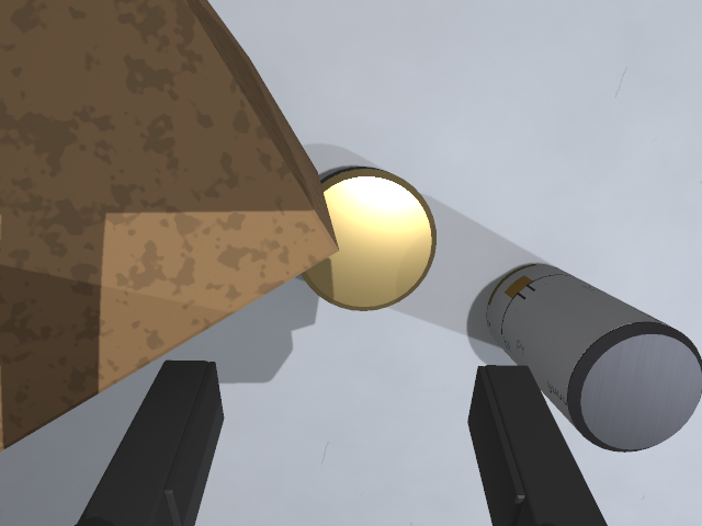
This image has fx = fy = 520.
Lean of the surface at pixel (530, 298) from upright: 0 deg
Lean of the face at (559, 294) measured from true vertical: 0 deg
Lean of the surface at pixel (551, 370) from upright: 0 deg
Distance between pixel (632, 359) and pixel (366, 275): 14.2 cm
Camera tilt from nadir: 14 deg
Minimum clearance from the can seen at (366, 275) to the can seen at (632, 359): 5.5 cm
